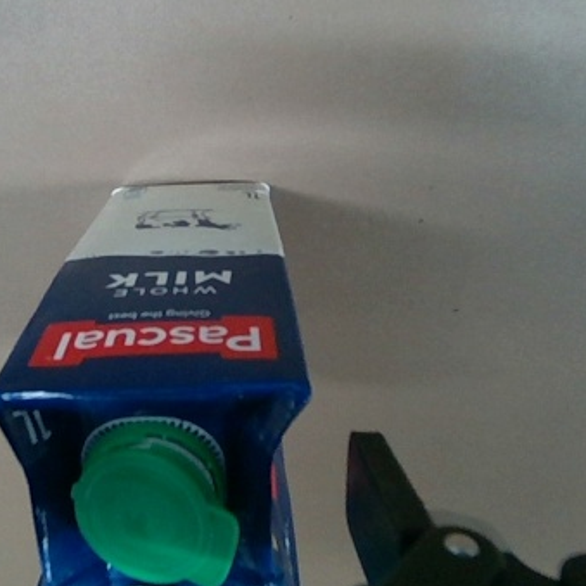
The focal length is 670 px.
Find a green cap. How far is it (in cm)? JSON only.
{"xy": [151, 488], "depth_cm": 13.2}
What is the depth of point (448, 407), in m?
0.35
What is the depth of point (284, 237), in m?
0.33
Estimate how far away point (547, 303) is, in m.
0.33
